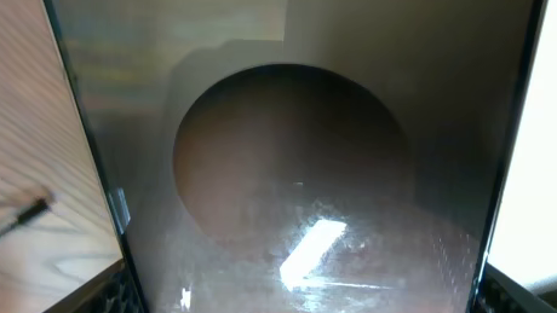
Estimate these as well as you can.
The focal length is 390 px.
Measured from the camera, the closer of the spot at <46, 236> and the spot at <262, 144> is the spot at <262, 144>.
The spot at <262, 144> and the spot at <118, 59> sit about 0.031 m from each other.
The image puts the spot at <177, 19> at a depth of 0.069 m.
The spot at <119, 164> lies at roughly 0.084 m from the camera.
The spot at <386, 146> lies at roughly 0.076 m from the camera.
The spot at <118, 59> lies at roughly 0.074 m from the camera.
From the spot at <177, 19> to the spot at <46, 236> it is 0.385 m.
Measured in 3D, the distance from the spot at <386, 146> to the spot at <119, 164> is 0.055 m.
